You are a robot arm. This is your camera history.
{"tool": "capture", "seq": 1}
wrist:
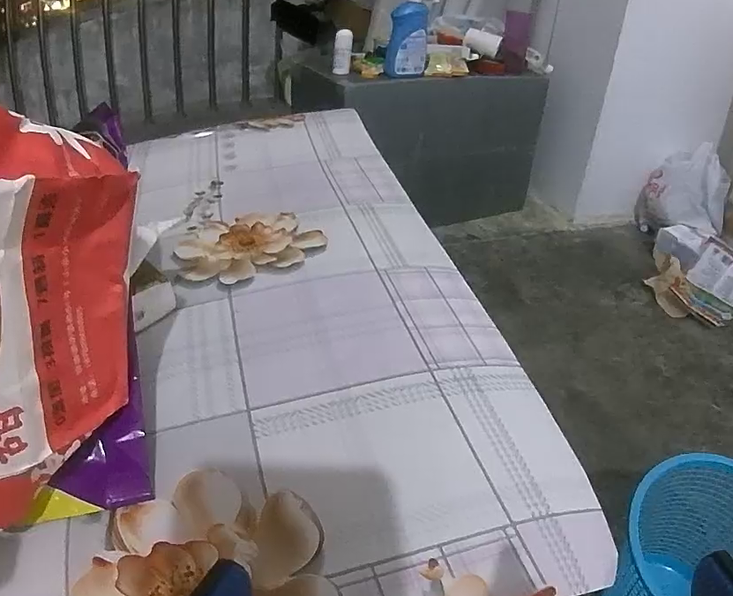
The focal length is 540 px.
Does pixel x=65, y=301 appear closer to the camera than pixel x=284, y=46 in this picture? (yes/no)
Yes.
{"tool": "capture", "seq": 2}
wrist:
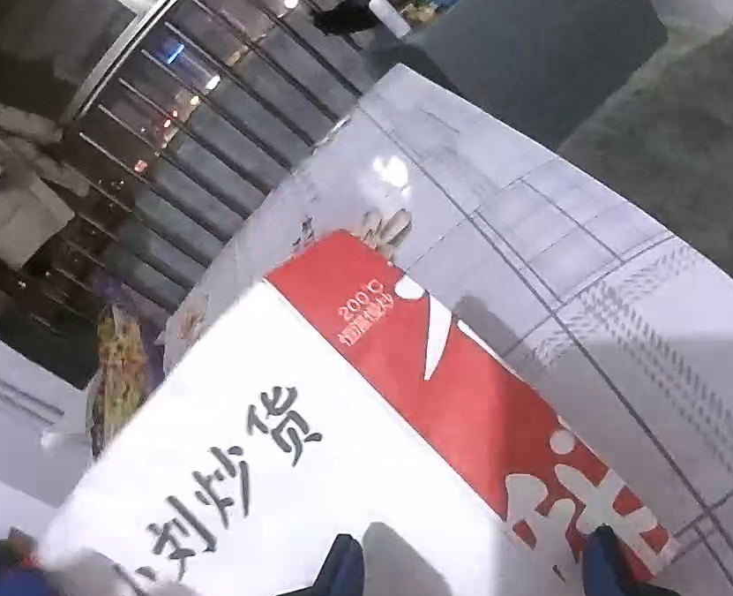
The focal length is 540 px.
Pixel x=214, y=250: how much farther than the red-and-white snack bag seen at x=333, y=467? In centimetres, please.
Estimated 250.9cm.
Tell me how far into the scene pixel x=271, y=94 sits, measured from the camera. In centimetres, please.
That's 234.6cm.
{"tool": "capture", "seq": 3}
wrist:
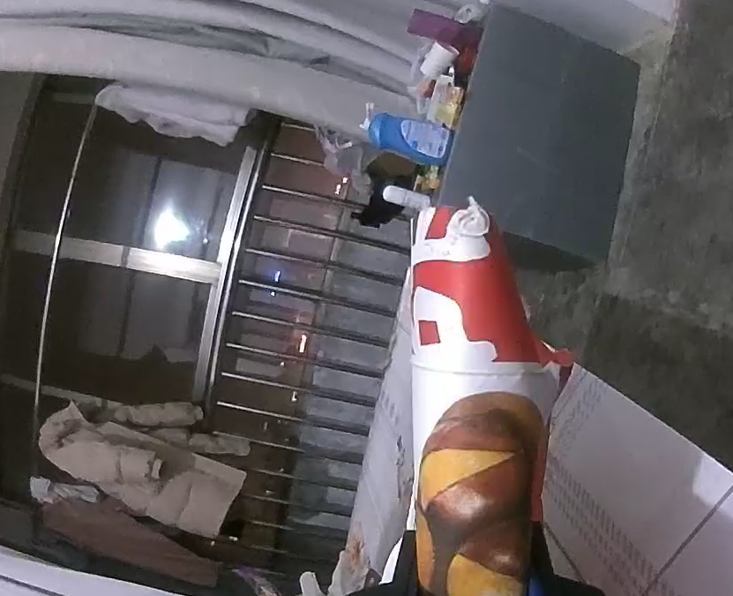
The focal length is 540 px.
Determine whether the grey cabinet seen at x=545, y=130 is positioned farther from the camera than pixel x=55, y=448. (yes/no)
No.
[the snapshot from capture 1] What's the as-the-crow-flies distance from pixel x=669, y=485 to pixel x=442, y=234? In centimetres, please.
They're about 91.9cm apart.
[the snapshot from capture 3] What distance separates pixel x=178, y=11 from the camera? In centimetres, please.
I'd say 132.0cm.
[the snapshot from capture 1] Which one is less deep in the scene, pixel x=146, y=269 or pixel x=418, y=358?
I'd say pixel x=418, y=358.
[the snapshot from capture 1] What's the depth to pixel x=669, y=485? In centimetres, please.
Estimated at 54.9cm.
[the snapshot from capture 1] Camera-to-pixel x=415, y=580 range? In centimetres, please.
Looks like 18.3cm.
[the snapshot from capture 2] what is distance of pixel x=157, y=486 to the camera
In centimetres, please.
It's about 12.4cm away.
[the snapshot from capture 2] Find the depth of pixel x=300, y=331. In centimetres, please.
Roughly 12.6cm from the viewpoint.
